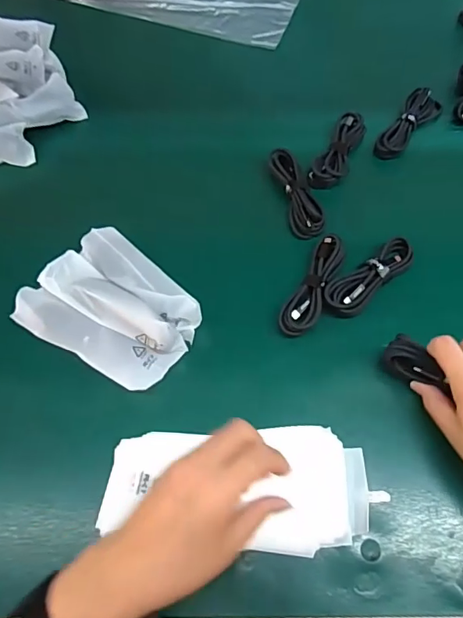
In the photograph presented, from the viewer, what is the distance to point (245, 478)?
1.001 ft

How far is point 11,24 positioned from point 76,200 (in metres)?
0.218

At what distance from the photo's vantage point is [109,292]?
0.450m

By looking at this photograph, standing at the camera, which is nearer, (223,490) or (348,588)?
(223,490)

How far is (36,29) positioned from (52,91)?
0.081 metres

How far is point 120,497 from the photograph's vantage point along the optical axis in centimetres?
37.3

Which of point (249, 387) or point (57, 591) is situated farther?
point (249, 387)

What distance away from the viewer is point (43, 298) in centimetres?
44.2

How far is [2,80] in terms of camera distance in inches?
21.61

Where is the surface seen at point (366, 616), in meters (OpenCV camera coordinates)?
(0.103, 0.233, 0.343)

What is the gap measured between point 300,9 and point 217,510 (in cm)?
66.5

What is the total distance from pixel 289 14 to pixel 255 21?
51mm

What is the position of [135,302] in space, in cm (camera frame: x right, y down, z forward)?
(-8.8, -0.6, 44.1)

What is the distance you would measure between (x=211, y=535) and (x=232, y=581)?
0.094m

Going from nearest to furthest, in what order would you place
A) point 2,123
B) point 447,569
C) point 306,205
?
point 447,569, point 306,205, point 2,123

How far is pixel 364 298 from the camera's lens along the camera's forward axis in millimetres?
439

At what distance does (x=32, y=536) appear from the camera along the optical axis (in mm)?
386

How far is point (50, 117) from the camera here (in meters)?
0.559

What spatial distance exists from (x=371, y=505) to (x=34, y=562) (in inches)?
10.62

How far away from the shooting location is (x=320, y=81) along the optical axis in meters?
0.619

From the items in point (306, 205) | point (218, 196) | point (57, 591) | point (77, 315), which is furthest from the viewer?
point (218, 196)

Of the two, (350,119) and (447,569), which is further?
(350,119)

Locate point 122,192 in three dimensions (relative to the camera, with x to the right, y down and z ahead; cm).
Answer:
(-13.4, -14.4, 59.2)
